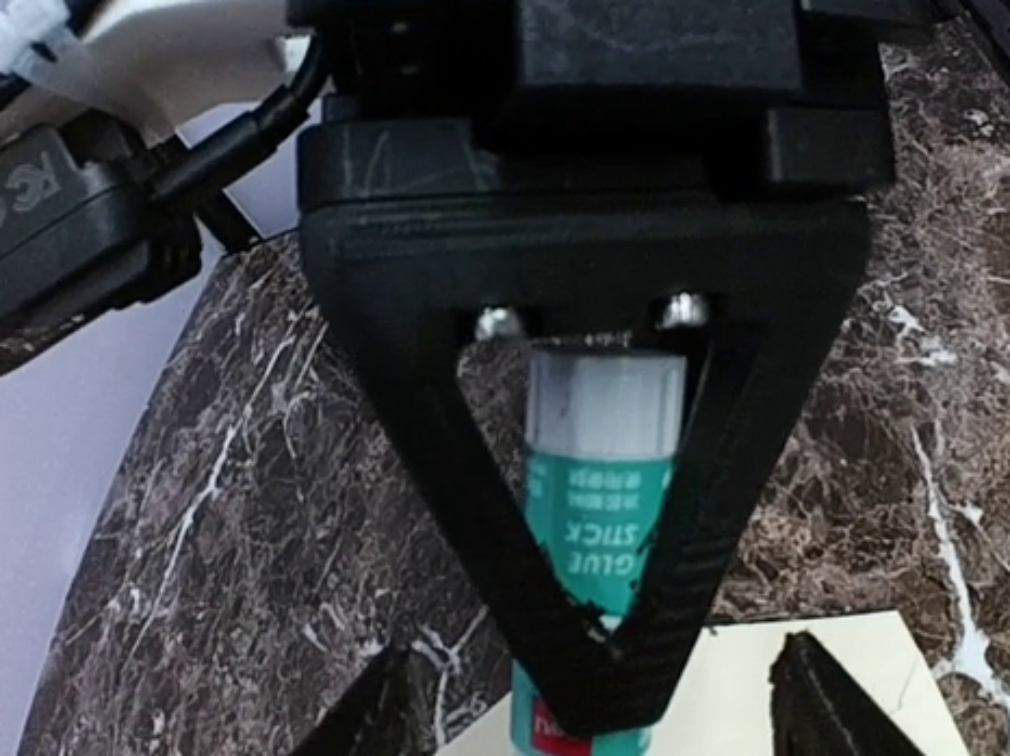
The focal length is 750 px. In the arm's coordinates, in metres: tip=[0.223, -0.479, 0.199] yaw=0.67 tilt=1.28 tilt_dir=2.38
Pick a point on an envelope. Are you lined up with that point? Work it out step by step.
Envelope: at (714, 720)
Where the gripper would land if it went straight down: (599, 674)
Offset right in the image ≈ -0.031 m, ignoring height (the point only appears right of the landing spot because of the viewpoint)
Offset up in the image ≈ 0.035 m, ignoring height (the point only appears below the landing spot because of the viewpoint)
Image right, in the arm's axes = (cos(yaw), sin(yaw)) = (cos(0.67), sin(0.67)) = (0.784, 0.621)
Image up, in the arm's axes = (-sin(yaw), cos(yaw)) = (-0.621, 0.784)
Move = offset right · image right + offset up · image up = -0.031 · (0.784, 0.621) + 0.035 · (-0.621, 0.784) = (-0.046, 0.008) m
Target = tip + move = (0.223, -0.479) + (-0.046, 0.008) = (0.177, -0.471) m
Distance to move = √((-0.046)² + 0.008²) = 0.047 m
Lined up (within 0.02 m)? 0.047 ≥ 0.02, so no
